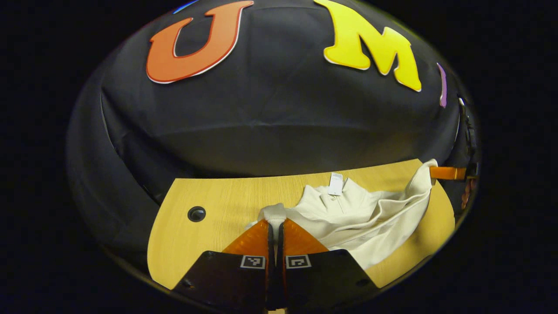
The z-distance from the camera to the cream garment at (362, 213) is 29 centimeters.
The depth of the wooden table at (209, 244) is 23 centimeters.
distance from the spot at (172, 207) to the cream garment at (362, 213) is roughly 52 centimeters
